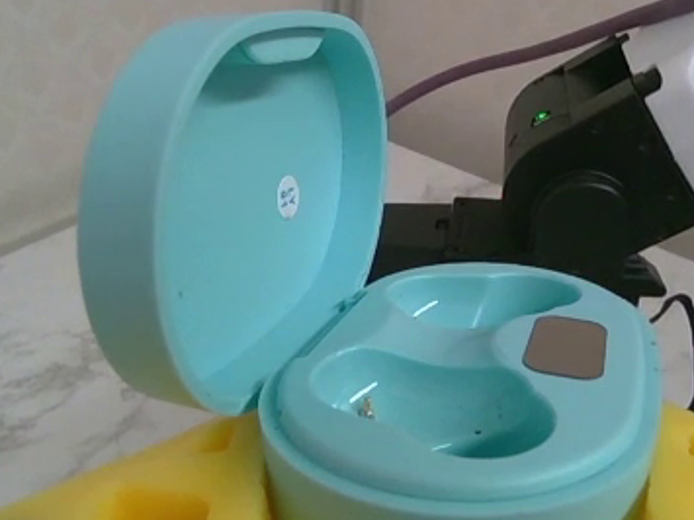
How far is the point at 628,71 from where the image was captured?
10.30 inches

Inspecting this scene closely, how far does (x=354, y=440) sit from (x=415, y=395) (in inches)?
0.60

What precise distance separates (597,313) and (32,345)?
54.5cm

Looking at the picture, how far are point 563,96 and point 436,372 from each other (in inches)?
8.73

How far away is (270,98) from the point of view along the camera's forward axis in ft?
0.318

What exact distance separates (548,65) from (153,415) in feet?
1.741

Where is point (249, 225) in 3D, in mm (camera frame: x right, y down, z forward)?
(-12, -4, 97)

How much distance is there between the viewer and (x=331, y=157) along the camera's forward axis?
114 mm

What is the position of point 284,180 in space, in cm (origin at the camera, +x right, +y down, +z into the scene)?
(-0.8, -1.1, 10.4)

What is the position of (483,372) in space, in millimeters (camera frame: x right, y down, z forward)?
(15, 12, 81)

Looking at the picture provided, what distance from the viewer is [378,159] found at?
116 millimetres

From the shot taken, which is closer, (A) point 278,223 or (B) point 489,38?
(A) point 278,223

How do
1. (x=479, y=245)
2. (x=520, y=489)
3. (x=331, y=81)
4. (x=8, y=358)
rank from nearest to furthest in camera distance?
(x=520, y=489) < (x=331, y=81) < (x=479, y=245) < (x=8, y=358)

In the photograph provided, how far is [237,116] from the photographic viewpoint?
0.297 ft

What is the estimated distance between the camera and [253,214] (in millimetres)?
97

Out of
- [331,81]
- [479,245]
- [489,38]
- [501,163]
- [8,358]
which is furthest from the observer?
[501,163]

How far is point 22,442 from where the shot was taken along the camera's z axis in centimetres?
50.0

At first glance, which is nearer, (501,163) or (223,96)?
(223,96)

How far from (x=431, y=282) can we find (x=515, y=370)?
0.025m

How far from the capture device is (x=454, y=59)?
0.868 metres

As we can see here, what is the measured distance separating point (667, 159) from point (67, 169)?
59.6cm

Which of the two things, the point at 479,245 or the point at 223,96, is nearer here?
the point at 223,96

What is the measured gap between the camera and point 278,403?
0.263 ft
